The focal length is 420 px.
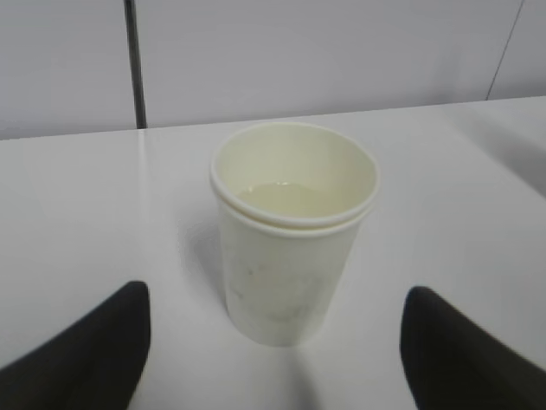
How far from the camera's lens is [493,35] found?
0.45 m

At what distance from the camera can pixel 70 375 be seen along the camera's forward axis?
0.07 metres

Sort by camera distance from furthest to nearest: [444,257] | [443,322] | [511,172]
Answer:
1. [511,172]
2. [444,257]
3. [443,322]

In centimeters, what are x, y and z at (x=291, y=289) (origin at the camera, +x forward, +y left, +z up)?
(17.1, -0.7, -3.3)

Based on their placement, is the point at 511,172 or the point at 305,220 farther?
the point at 511,172

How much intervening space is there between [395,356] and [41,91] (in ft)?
1.01

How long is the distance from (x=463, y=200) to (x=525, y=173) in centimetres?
8.3

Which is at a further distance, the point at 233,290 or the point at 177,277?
the point at 177,277

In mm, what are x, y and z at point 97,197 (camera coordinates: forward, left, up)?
(279, 115, 5)

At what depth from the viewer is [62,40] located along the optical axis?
1.013 feet

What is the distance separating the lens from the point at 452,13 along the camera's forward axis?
1.356 feet

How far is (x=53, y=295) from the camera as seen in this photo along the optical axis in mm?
213

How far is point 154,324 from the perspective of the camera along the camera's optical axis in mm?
204

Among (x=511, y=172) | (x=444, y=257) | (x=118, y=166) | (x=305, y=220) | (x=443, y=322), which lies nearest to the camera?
(x=443, y=322)

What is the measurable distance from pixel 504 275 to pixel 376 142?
6.42 inches

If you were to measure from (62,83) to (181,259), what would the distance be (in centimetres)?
18.7

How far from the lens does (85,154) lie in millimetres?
320

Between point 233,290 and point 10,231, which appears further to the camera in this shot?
point 10,231

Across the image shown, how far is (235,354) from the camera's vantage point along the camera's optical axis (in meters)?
0.20

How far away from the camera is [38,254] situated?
0.23 meters

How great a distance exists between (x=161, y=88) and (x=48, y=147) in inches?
3.86

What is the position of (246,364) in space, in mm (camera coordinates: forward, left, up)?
(192, 12, -70)

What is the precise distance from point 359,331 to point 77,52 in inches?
10.95
